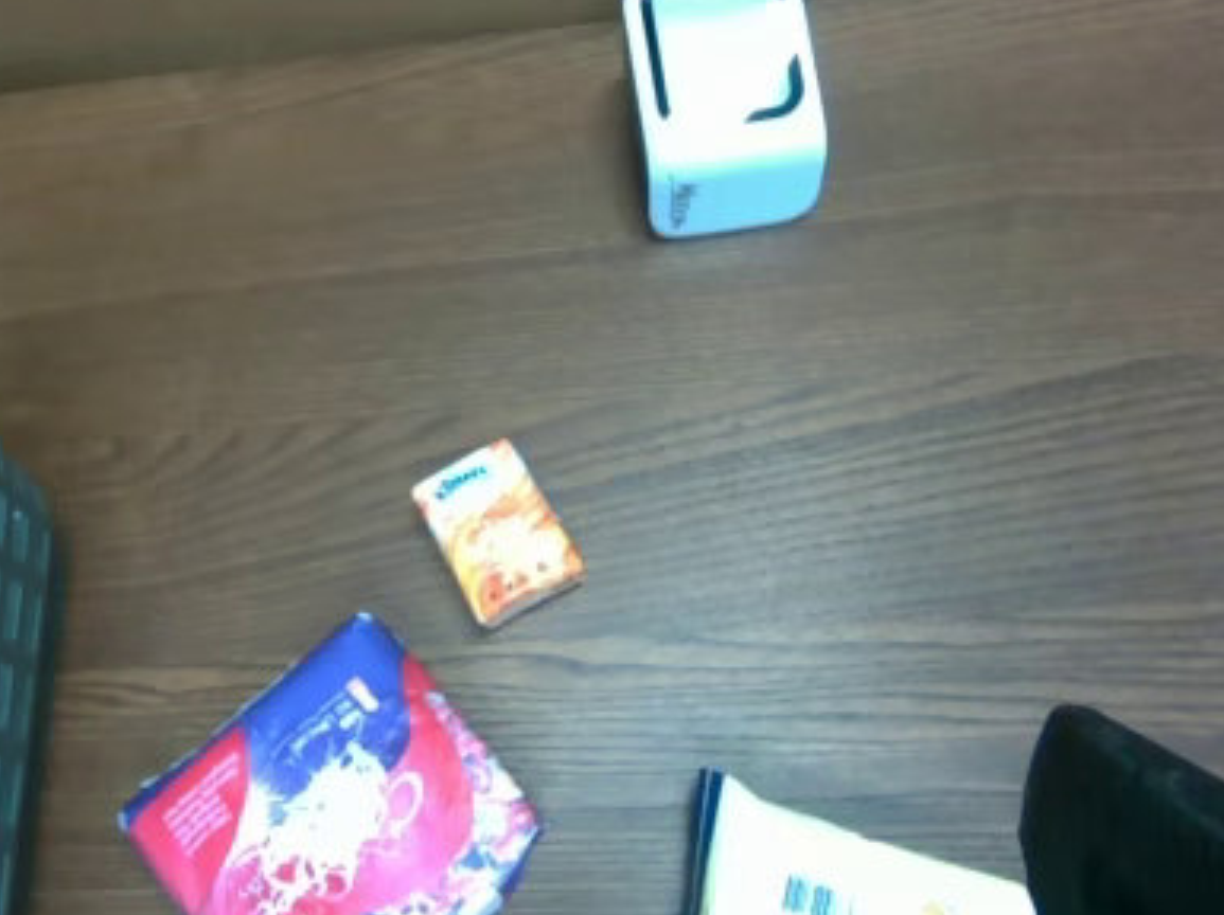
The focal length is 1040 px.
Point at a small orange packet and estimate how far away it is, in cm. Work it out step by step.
Location: (507, 544)
Edge pixels: (462, 461), (537, 605)
Apparent size = sqrt((537 - 462)^2 + (605 - 461)^2) = 162 px
Physical size: about 7.5 cm
Distance = focal length * physical size / apparent size = 1040 * 7.5 / 162 = 48.1 cm
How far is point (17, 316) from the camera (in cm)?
59.6
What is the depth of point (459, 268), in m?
0.571
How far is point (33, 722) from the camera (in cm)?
46.2
